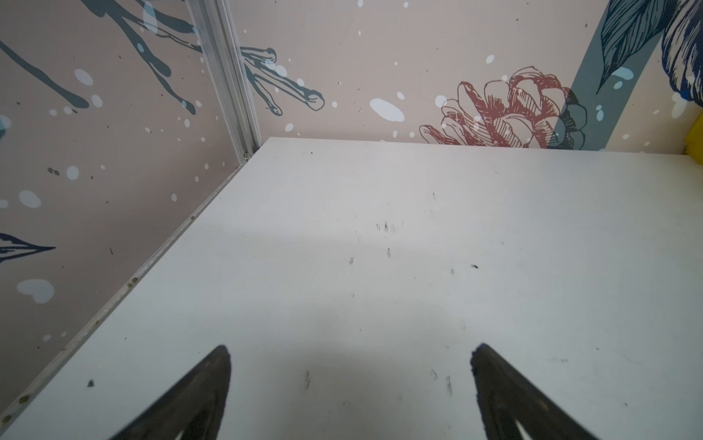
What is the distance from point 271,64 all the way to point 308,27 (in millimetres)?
85

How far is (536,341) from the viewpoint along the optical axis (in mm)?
189

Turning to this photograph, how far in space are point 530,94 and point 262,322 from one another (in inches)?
19.04

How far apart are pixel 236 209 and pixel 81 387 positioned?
0.635 ft

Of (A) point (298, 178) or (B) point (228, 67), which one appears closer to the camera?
(A) point (298, 178)

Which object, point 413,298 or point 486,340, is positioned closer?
point 486,340

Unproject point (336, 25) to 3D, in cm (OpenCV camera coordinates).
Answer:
(-2.0, -27.1, 37.8)

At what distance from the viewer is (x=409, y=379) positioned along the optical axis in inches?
6.78

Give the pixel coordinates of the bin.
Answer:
(698, 140)

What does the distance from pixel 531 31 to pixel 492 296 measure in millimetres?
363

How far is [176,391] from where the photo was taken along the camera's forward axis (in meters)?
0.070

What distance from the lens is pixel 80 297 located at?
253 mm

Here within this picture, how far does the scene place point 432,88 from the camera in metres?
0.409

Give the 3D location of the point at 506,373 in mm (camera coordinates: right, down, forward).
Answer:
(48, 46, 76)

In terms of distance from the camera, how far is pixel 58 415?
16.4cm

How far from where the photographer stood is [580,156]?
15.44 inches

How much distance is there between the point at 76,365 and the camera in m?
0.187

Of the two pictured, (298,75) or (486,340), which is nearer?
(486,340)
